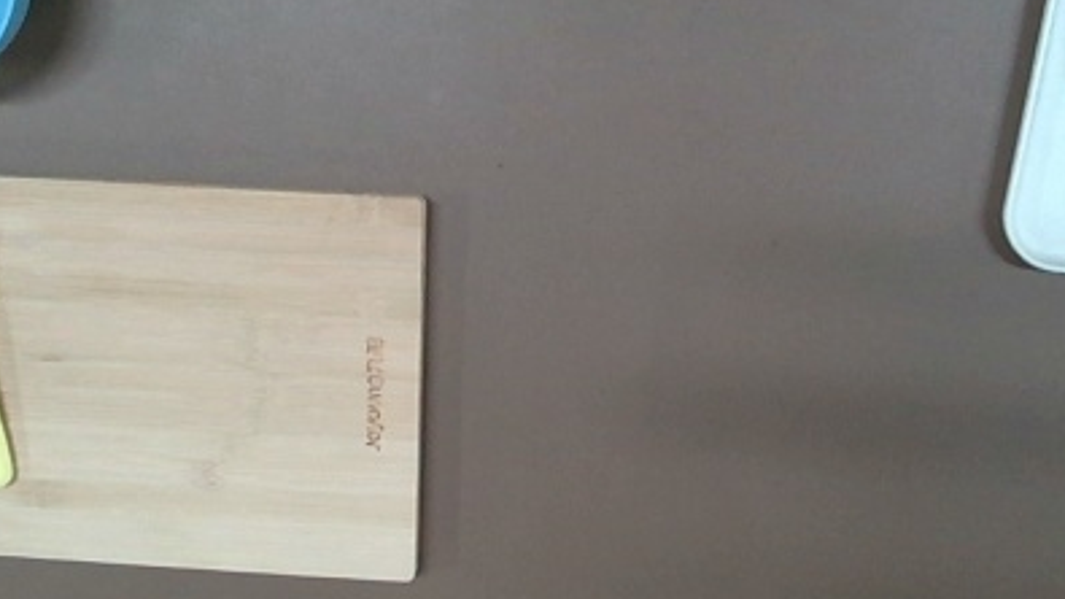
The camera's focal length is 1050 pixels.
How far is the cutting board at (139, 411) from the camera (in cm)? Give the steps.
True span ≈ 23.6 cm
Opposite edges: (132, 562), (150, 185)
Apparent span = sqrt((150 - 132)^2 + (562 - 185)^2) = 377 px
Depth = focal length * true span / apparent span = 1050 * 23.6 / 377 = 65.7 cm
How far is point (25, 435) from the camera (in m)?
0.633
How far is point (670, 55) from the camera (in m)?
0.598
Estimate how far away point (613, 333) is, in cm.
62.9
